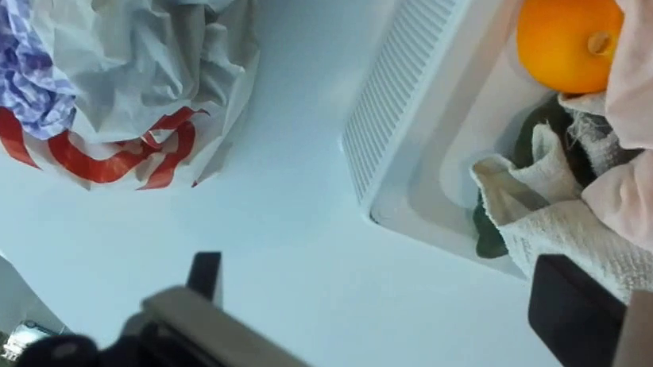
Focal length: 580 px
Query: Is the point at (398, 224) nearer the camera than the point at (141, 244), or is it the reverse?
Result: point at (398, 224)
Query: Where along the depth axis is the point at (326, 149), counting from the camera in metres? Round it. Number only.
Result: 0.61
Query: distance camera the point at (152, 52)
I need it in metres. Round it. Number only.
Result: 0.43
